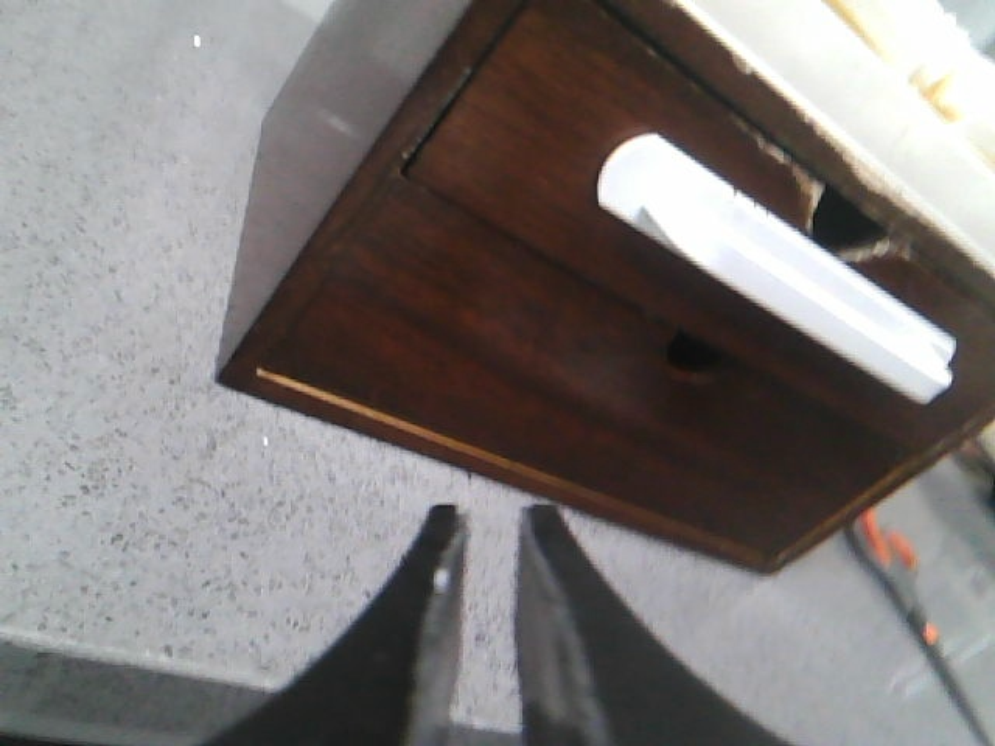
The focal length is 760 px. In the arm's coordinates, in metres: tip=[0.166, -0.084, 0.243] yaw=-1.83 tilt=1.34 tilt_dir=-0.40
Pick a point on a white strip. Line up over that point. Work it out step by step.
White strip: at (778, 266)
Where the gripper would land: below the picture
Error right in the picture ≈ 0.119 m
Error up in the picture ≈ 0.178 m
Picture right, in the arm's axes = (cos(yaw), sin(yaw)) = (cos(-1.83), sin(-1.83)) = (-0.256, -0.967)
Picture up, in the arm's axes = (-sin(yaw), cos(yaw)) = (0.967, -0.256)
Move = error right * picture right + error up * picture up = 0.119 * (-0.256, -0.967) + 0.178 * (0.967, -0.256) = (0.142, -0.161) m
New position = tip + move = (0.166, -0.084) + (0.142, -0.161) = (0.308, -0.245) m
Length of the move = sqrt(0.142^2 + (-0.161)^2) = 0.215 m
Already lined up (within 0.02 m)? 0.215 >= 0.02, so no
